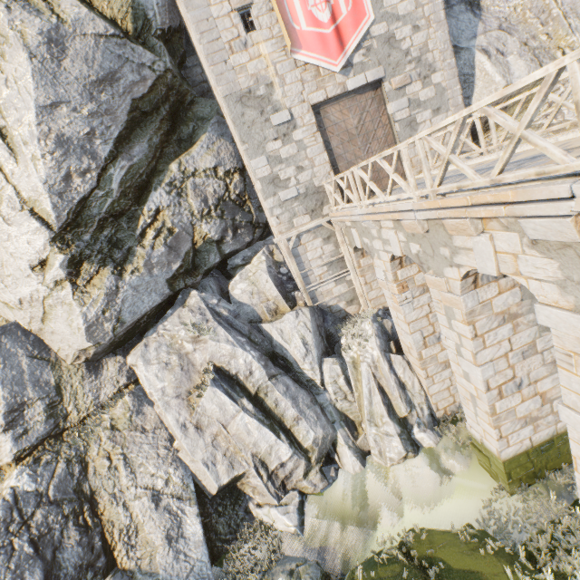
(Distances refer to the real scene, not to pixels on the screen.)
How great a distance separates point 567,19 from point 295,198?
12.5m

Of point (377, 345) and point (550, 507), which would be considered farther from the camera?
point (377, 345)

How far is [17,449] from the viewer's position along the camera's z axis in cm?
995

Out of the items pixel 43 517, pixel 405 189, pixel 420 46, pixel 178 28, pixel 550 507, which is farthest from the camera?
pixel 178 28

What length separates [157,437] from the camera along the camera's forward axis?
35.4ft

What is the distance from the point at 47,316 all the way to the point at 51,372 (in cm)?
224

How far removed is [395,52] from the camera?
36.1ft

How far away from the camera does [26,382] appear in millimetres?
11031

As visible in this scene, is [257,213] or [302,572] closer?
[302,572]

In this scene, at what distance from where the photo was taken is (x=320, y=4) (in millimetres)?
10055

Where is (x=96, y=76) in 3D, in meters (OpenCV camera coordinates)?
(-6.80, -7.50, 10.19)

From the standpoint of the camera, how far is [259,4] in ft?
32.8

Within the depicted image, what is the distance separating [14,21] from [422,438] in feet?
63.7

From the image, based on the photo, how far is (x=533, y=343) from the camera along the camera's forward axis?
6.79m

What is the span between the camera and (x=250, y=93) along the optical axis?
10547 millimetres

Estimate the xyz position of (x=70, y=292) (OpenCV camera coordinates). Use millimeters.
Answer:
(-7809, 81, 10305)

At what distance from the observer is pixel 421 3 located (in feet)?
35.3

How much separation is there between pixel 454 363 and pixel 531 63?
12.6m

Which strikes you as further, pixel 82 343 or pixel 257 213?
pixel 257 213

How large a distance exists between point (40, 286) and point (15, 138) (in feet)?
16.5

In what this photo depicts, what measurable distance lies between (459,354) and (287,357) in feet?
20.4

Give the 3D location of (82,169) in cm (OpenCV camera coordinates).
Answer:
(-714, -412, 995)

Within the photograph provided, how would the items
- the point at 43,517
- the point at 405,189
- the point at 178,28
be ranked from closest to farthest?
the point at 405,189, the point at 43,517, the point at 178,28
